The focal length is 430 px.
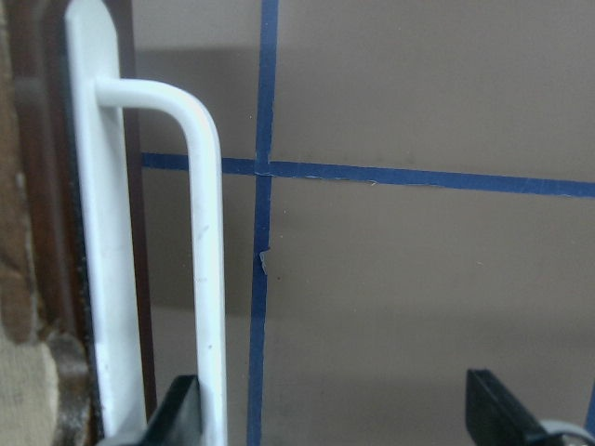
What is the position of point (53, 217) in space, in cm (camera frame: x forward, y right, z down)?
(12.2, -7.1, -0.1)

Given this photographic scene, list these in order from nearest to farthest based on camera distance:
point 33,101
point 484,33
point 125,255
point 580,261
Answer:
point 33,101
point 125,255
point 484,33
point 580,261

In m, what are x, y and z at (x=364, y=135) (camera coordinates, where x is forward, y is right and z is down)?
(0.265, 0.038, -0.053)

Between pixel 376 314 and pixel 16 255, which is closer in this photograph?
pixel 16 255

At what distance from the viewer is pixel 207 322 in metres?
0.14

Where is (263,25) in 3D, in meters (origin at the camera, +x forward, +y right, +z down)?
(0.254, -0.023, -0.115)

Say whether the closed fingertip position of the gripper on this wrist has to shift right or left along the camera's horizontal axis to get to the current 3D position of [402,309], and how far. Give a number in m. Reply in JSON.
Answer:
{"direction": "right", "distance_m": 0.056}

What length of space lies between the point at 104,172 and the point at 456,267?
0.23m

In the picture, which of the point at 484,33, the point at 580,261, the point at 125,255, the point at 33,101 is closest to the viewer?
the point at 33,101

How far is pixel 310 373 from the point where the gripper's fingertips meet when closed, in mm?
148

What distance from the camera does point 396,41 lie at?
254 millimetres

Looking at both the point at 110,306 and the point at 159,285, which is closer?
the point at 110,306

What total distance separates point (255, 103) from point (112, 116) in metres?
0.14

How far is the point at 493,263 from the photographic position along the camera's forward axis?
27.9cm

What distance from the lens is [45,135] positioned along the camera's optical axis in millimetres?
118

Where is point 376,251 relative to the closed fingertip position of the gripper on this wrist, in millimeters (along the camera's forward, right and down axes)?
(121, 37, -40)

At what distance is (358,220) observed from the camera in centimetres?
27.7

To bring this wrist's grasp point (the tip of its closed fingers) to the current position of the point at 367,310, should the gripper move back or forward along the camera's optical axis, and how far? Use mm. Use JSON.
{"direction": "forward", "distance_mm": 129}

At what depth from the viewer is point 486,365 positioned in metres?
0.29

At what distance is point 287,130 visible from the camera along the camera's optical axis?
10.49 inches

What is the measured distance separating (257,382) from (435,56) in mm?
244

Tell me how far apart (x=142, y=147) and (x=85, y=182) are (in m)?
0.15

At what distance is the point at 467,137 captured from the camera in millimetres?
264

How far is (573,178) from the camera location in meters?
0.27

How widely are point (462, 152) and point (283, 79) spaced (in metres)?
0.12

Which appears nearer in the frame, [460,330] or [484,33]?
[484,33]

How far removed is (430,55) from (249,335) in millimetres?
214
